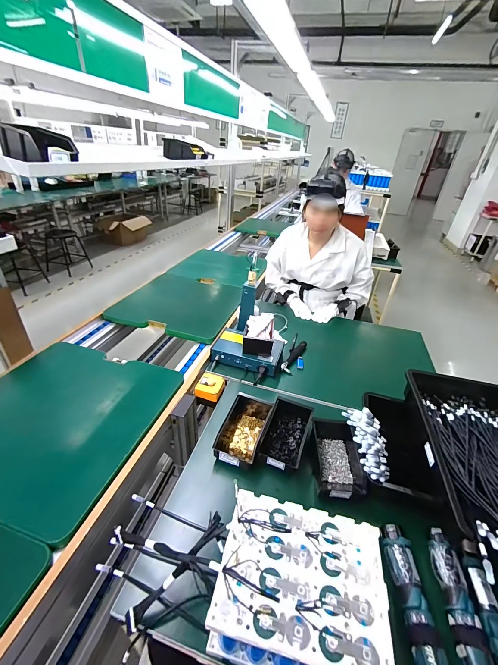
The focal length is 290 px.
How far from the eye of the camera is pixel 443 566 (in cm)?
54.1

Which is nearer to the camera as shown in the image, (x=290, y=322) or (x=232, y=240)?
(x=290, y=322)

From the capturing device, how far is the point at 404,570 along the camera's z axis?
53.0 centimetres

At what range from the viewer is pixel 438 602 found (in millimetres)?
509

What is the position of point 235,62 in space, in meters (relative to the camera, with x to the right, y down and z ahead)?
(-0.089, -1.769, 1.904)

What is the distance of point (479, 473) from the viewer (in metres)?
0.626

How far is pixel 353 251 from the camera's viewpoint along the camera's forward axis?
4.201ft

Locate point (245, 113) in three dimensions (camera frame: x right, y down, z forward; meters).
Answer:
(-0.028, -1.679, 2.227)

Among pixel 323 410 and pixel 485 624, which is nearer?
pixel 485 624

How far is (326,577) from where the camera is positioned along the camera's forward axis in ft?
1.383

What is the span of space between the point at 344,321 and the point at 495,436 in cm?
73.2

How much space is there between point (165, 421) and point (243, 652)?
1.518 ft

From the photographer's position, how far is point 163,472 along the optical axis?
1023 millimetres

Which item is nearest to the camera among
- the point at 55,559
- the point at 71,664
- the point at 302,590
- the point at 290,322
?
the point at 302,590

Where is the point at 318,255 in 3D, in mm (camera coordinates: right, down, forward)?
(314, -349, 1309)

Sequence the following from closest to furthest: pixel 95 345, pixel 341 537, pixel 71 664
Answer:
pixel 341 537 → pixel 71 664 → pixel 95 345

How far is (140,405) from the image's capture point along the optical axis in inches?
33.40

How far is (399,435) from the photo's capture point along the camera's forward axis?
72.9cm

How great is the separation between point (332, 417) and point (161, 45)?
1602 mm

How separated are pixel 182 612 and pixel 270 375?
615 mm

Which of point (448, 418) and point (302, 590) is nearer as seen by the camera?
point (302, 590)

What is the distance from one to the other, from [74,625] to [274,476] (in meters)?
0.604

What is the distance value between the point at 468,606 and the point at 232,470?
0.481m
